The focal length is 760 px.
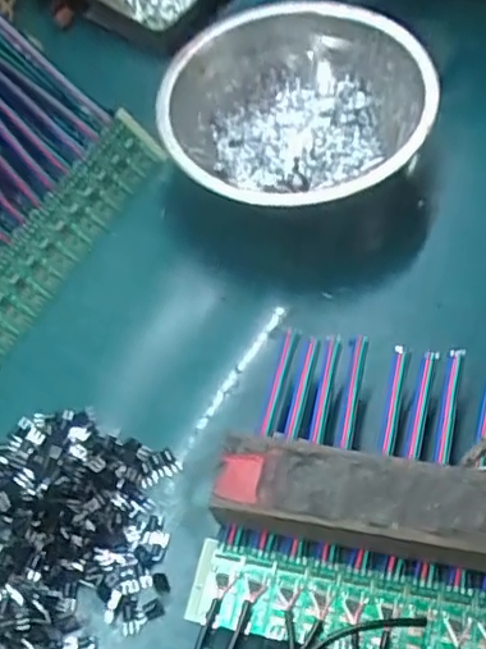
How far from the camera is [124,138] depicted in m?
0.40

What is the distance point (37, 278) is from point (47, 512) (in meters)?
0.12

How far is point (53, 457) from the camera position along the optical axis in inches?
12.23

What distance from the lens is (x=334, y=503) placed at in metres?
0.26

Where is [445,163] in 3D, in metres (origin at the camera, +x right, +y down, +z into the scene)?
(0.098, -0.075, 0.387)

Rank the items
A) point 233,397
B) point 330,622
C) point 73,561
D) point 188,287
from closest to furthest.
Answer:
point 330,622
point 73,561
point 233,397
point 188,287

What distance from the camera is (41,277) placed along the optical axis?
366mm

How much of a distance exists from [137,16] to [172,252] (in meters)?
0.16

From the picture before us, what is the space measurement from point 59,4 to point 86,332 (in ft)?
0.72

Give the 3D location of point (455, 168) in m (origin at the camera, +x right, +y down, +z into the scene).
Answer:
(0.102, -0.072, 0.384)

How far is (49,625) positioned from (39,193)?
0.20 meters

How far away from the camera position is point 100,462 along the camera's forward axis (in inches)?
12.14

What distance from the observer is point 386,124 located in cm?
39.6

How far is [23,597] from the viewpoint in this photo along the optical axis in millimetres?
280

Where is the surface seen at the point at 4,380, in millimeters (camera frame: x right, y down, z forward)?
(-108, 26, 343)

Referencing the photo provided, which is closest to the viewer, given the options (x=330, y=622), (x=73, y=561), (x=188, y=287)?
(x=330, y=622)

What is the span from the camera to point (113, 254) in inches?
15.02

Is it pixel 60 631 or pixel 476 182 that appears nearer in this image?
pixel 60 631

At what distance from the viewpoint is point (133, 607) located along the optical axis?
279mm

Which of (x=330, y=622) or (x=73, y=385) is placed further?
(x=73, y=385)

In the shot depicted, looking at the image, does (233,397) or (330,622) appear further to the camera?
(233,397)

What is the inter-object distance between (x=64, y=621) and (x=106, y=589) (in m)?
0.02

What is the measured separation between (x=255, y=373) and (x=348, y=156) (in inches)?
4.81
